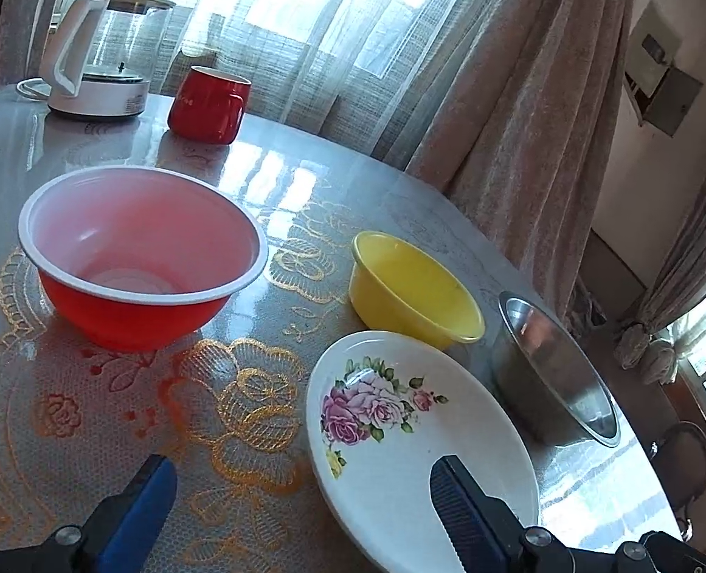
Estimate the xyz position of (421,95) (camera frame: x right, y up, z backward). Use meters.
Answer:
(0.215, 0.570, -0.993)

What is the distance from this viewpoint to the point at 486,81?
0.873 metres

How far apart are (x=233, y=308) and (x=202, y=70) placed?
0.338 meters

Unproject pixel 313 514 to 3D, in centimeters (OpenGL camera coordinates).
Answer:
(-1.4, -9.4, -13.3)

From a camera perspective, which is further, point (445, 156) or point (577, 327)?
point (577, 327)

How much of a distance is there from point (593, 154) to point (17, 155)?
152.2 cm

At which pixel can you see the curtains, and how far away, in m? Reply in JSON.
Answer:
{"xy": [508, 82], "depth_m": 0.882}

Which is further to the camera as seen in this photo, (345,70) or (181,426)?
(345,70)

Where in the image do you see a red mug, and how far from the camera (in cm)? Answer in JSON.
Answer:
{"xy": [210, 103], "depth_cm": 36.5}

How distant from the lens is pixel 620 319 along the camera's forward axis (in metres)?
1.837

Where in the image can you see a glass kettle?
[106,51]

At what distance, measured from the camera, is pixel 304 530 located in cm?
12.5

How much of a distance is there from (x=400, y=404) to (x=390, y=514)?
6.9 cm

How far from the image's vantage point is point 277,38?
761 millimetres

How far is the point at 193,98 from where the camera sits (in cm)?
36.0

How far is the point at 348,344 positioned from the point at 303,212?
0.687ft

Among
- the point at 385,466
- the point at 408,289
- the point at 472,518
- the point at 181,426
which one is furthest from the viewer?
the point at 408,289

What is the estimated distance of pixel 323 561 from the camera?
0.117 m

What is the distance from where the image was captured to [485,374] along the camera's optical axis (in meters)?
0.307

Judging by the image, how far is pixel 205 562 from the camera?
0.311ft
